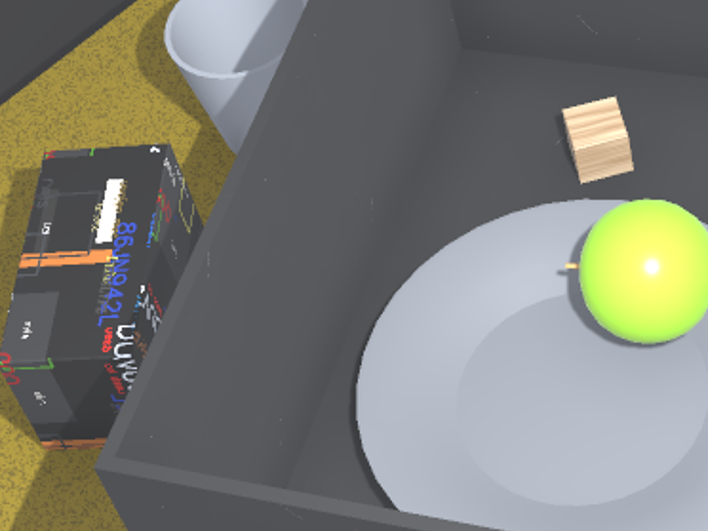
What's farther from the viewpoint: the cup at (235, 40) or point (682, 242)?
The cup at (235, 40).

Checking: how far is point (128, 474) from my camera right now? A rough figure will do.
87 cm.

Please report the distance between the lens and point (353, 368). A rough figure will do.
109 cm.

